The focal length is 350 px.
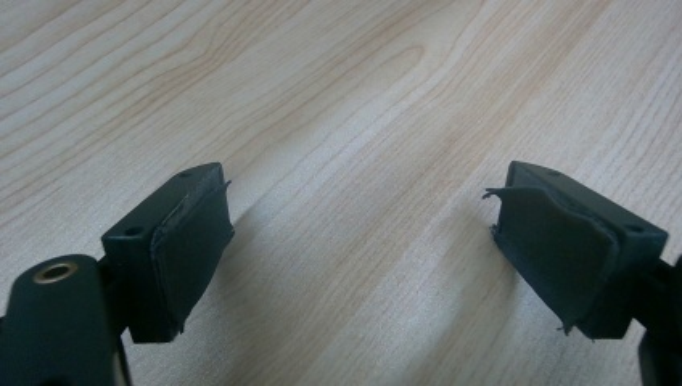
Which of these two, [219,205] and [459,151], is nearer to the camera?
[219,205]

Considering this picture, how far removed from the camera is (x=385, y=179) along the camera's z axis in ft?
0.371

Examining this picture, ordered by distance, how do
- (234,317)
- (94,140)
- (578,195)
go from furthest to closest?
(94,140)
(234,317)
(578,195)

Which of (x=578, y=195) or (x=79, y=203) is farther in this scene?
(x=79, y=203)

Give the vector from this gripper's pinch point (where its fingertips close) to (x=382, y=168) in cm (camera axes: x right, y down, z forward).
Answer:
(0.9, -0.4, 0.7)

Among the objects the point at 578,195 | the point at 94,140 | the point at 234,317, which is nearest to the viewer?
the point at 578,195

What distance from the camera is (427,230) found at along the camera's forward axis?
10.7 cm

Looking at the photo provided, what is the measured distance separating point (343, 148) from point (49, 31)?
12.9 centimetres

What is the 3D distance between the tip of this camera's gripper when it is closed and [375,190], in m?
0.008

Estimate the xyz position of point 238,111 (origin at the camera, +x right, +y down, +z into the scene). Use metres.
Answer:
(-0.036, -0.029, 0.123)

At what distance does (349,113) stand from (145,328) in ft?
0.289

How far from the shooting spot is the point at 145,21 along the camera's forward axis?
14.0 cm

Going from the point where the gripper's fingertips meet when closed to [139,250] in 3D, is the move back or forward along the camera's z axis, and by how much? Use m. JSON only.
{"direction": "back", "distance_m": 0.046}

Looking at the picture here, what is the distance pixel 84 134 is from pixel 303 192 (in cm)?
8.0

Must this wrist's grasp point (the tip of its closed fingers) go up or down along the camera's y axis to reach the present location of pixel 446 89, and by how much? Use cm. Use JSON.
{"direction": "up", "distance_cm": 3.3}

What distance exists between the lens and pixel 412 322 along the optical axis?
0.097m

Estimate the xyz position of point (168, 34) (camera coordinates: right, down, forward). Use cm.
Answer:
(-6.9, -6.3, 13.7)

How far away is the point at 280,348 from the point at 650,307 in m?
0.082

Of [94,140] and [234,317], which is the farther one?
[94,140]

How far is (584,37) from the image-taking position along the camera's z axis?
0.137 metres

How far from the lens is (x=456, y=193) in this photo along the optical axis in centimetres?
11.1

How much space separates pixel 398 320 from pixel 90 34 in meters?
0.157

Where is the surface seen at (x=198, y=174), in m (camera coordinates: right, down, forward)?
(-0.035, -0.005, 0.086)

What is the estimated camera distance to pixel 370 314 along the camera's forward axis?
98mm

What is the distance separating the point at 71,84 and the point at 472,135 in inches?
5.75

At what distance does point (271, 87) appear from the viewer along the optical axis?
127mm

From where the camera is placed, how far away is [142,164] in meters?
0.115
